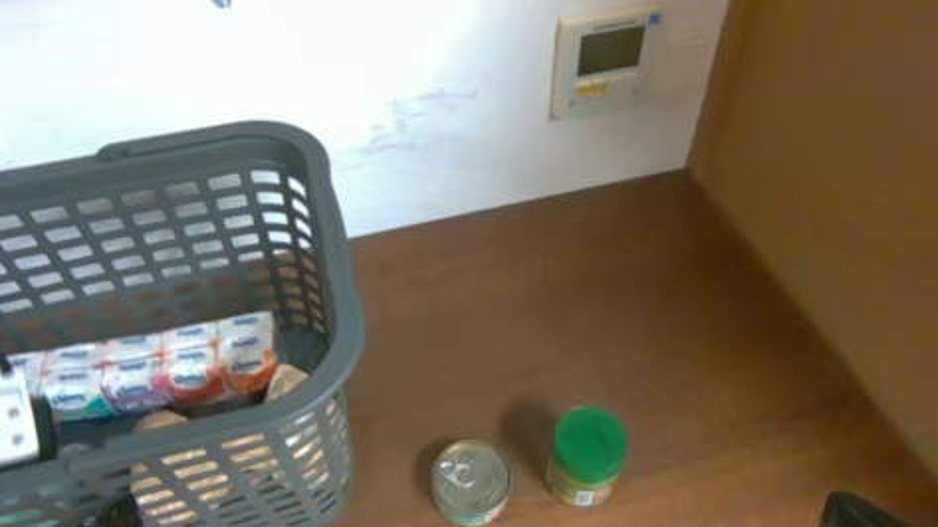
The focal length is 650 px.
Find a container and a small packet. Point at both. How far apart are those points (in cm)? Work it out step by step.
Container: pixel (591, 434), depth ≈ 58.0 cm
Small packet: pixel (70, 385), depth ≈ 59.6 cm
Offset across the image ≈ 48.5 cm
Depth offset = 59.6 - 58.0 = 1.6 cm
Straight-line distance = √(offset across the image² + depth offset²) = √(48.5² + 1.6²) = 48.5 cm
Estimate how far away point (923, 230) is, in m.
0.591
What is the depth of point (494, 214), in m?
0.882
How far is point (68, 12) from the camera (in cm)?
56.3
